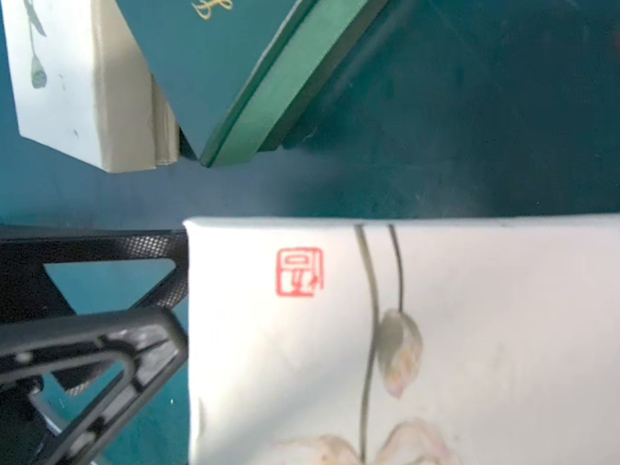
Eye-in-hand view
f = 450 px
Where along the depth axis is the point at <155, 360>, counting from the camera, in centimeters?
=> The point at <155, 360> sits about 13.2 centimeters away.
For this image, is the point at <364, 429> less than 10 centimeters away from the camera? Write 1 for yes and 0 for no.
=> 1
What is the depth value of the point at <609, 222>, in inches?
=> I'd estimate 2.4 inches.
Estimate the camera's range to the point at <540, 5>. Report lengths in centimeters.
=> Approximately 10.9 centimeters.
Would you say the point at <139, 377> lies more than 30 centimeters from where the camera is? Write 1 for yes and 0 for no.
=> 0
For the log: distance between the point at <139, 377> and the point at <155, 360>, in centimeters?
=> Best guess: 0.6 centimeters.
